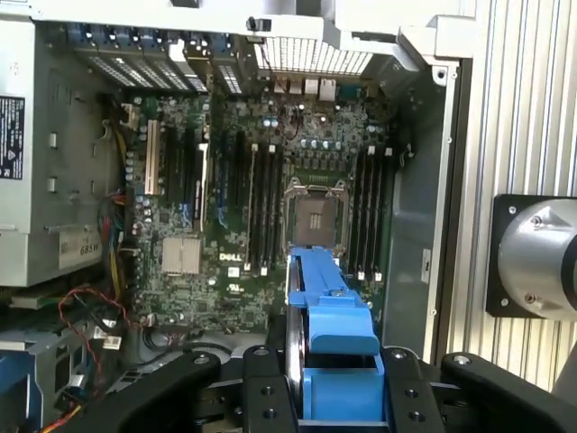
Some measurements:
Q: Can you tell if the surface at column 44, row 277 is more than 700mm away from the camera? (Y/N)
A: N
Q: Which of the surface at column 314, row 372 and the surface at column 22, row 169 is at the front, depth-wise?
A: The surface at column 314, row 372
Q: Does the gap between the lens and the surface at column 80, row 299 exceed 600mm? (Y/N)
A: N
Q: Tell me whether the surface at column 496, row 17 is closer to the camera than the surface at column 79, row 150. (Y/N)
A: N
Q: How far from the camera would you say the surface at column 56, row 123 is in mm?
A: Approx. 309mm
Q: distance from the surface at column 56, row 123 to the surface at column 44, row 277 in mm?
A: Approx. 136mm
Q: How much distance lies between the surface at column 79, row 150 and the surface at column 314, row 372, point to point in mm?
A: Approx. 343mm
